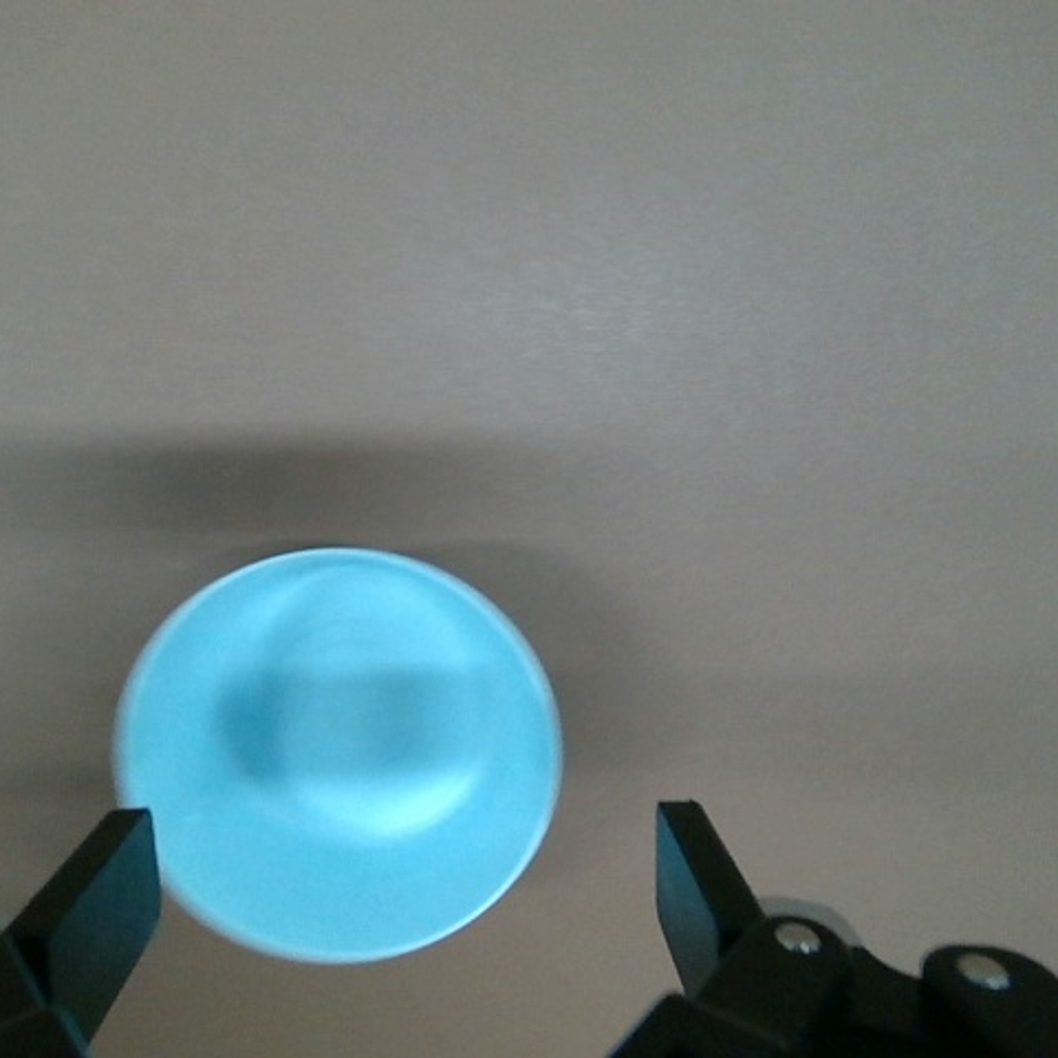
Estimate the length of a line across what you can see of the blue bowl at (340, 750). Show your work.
True size ≈ 12.5 cm
Opposite edges: (246, 566), (437, 939)
Size in pixels = √((437 − 246)² + (939 − 566)²) = 419 px
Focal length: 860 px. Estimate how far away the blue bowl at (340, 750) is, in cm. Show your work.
Distance from the camera = focal length × true size / size in pixels = 860 × 12.5 / 419 = 25.7 cm
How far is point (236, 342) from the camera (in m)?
0.263
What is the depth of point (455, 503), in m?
0.272
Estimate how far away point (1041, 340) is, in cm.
26.6
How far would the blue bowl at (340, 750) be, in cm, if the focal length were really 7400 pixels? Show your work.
Distance from the camera = focal length × true size / size in pixels = 7400 × 12.5 / 419 = 220.8 cm
